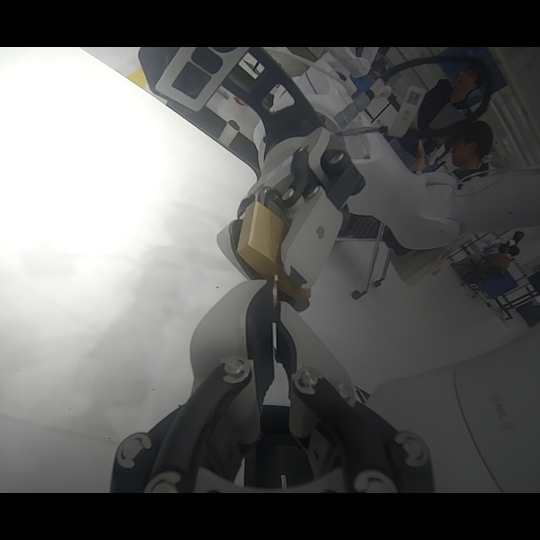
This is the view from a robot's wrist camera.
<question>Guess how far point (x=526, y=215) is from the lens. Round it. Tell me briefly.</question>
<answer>41 cm.</answer>
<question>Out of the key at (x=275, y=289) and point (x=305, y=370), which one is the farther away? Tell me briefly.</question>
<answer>I think the key at (x=275, y=289).</answer>
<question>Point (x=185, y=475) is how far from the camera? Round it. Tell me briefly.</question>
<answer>Close to 6 cm.</answer>
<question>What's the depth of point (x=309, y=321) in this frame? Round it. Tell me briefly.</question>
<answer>It's 153 cm away.</answer>
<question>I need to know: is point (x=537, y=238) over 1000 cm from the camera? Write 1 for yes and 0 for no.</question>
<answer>0</answer>
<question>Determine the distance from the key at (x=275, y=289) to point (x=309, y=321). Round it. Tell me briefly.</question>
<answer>145 cm</answer>
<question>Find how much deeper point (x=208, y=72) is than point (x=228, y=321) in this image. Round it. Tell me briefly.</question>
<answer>My estimate is 6 cm.</answer>
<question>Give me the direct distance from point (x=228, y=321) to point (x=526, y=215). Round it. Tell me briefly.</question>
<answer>roughly 53 cm</answer>
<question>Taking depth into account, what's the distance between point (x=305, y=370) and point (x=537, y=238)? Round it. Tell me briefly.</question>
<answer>The distance is about 598 cm.</answer>
